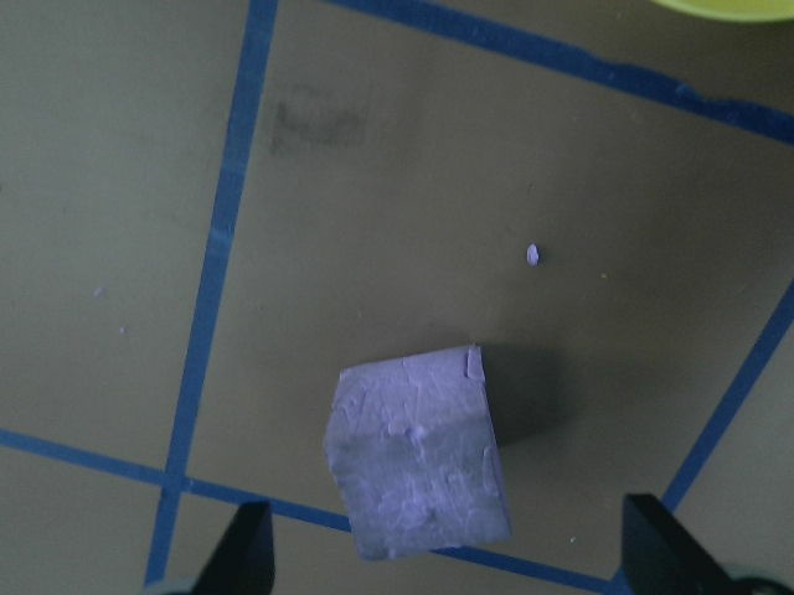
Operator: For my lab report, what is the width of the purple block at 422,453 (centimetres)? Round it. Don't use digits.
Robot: seven centimetres
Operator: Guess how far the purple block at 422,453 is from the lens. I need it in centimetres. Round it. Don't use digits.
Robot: twenty-two centimetres
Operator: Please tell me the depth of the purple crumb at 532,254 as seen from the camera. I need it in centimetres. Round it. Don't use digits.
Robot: twenty-four centimetres
